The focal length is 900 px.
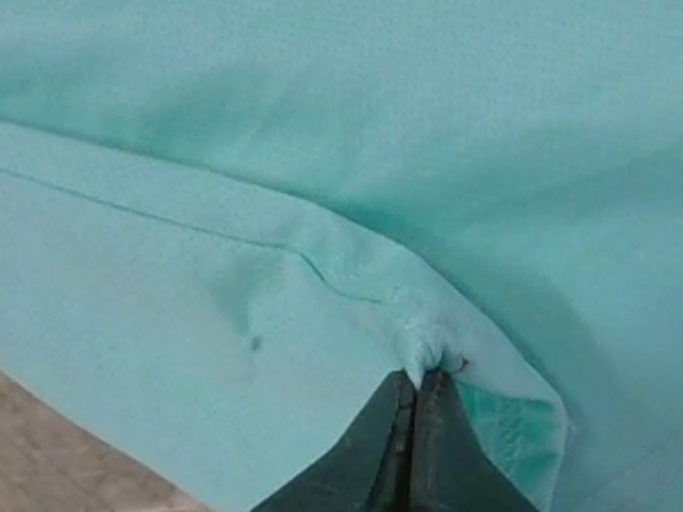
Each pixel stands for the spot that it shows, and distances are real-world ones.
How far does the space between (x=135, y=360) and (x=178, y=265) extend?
25 mm

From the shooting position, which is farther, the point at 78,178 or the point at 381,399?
the point at 78,178

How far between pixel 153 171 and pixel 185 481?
6.8 cm

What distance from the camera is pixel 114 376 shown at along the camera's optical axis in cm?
19.5

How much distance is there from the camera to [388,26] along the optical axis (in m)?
0.165

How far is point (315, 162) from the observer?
0.175 m

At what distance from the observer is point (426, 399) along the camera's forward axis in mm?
129

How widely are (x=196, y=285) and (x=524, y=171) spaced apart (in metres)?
0.068

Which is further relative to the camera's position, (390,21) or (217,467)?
(217,467)

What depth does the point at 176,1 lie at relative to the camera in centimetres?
17.4

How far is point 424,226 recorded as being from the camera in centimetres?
17.3

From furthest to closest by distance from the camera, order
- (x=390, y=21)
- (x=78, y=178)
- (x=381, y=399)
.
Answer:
(x=78, y=178) → (x=390, y=21) → (x=381, y=399)

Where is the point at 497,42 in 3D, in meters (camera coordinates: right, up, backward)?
(0.028, 0.039, -0.161)

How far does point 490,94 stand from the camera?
16.4 centimetres

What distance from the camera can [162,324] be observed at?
0.188 meters

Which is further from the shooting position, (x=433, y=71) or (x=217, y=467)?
(x=217, y=467)

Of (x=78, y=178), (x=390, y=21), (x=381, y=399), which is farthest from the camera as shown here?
(x=78, y=178)

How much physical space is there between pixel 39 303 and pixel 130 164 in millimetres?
37

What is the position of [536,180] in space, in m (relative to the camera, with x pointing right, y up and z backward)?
(0.036, 0.014, -0.165)

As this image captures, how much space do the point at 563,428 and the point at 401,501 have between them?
8.9cm

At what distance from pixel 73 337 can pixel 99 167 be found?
0.122ft

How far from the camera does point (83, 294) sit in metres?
0.191

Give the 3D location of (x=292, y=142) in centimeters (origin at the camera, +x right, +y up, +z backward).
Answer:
(-0.9, 2.2, -17.6)
